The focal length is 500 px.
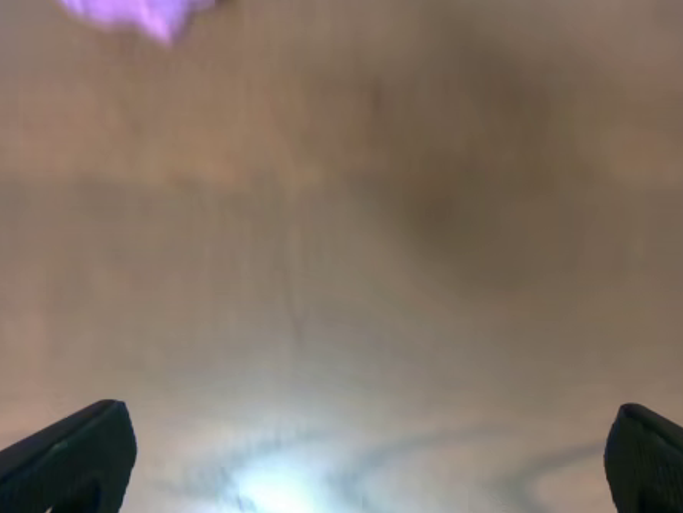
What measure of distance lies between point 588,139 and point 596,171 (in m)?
0.026

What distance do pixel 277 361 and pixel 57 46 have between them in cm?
31.0

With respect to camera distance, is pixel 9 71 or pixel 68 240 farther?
pixel 9 71

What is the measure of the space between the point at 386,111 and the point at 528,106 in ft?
0.357

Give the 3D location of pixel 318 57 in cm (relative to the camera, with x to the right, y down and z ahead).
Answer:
(-1.8, -15.6, 39.0)

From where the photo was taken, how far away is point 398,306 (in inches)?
13.90

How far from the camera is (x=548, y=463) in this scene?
1.077 feet

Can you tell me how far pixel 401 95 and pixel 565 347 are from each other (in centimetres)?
22.1

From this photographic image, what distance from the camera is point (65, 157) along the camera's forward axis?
0.391m

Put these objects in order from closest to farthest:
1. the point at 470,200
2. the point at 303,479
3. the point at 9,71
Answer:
the point at 303,479 < the point at 470,200 < the point at 9,71

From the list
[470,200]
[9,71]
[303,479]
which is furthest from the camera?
[9,71]

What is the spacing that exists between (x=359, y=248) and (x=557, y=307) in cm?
14.7

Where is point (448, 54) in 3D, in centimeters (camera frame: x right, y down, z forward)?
(8.4, -15.7, 38.3)

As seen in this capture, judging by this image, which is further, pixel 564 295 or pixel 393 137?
pixel 393 137

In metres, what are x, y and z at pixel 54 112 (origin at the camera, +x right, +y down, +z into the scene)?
(-0.225, -0.113, 0.399)

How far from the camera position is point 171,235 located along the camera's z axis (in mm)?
374

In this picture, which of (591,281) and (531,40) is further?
(531,40)

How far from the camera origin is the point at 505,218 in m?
0.358

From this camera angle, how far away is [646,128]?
362 mm

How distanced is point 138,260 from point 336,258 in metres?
0.146

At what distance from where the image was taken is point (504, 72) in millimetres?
377

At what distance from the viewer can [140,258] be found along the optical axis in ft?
1.224

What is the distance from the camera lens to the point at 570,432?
33.0 cm
